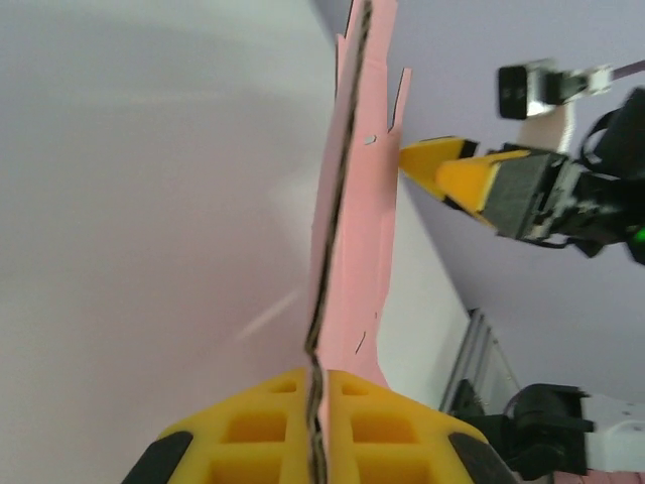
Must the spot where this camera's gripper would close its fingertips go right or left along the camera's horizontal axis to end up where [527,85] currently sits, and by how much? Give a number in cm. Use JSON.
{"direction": "right", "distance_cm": 14.9}

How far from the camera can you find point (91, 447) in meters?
0.205

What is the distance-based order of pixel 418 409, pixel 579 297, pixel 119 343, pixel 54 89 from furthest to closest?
1. pixel 579 297
2. pixel 54 89
3. pixel 119 343
4. pixel 418 409

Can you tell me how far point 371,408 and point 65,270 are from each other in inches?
8.69

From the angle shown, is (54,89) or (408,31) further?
(408,31)

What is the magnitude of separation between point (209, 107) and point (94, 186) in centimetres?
15.4

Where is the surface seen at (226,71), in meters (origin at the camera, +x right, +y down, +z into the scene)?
(-0.099, -0.182, 0.419)

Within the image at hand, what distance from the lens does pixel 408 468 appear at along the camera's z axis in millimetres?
58

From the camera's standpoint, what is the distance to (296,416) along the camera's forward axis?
0.068 metres

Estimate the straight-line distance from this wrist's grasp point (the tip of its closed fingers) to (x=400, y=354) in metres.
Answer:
0.407

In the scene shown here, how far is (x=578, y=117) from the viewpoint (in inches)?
23.20

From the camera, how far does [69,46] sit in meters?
0.282

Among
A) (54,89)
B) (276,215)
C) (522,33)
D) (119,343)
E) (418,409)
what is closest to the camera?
(418,409)

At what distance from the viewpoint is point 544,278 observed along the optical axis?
691 mm

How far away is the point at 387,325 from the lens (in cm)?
47.7

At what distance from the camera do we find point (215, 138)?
0.368 meters

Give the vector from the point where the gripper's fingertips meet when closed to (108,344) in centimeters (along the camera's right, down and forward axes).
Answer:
(-12.6, 2.5, 13.7)

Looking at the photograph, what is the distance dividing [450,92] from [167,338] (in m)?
0.616

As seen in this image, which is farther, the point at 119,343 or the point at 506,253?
the point at 506,253

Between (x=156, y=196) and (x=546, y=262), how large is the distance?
64.9 centimetres

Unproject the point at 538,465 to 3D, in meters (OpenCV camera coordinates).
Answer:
(0.228, 0.232, 0.406)

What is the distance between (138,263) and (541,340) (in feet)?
2.372

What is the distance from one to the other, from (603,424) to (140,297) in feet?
1.460

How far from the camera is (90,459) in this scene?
202 millimetres

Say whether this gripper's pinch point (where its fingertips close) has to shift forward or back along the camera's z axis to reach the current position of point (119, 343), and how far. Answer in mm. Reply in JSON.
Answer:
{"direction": "forward", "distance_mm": 142}

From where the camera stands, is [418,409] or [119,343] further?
[119,343]

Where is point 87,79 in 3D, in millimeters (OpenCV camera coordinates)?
(-168, -118, 284)
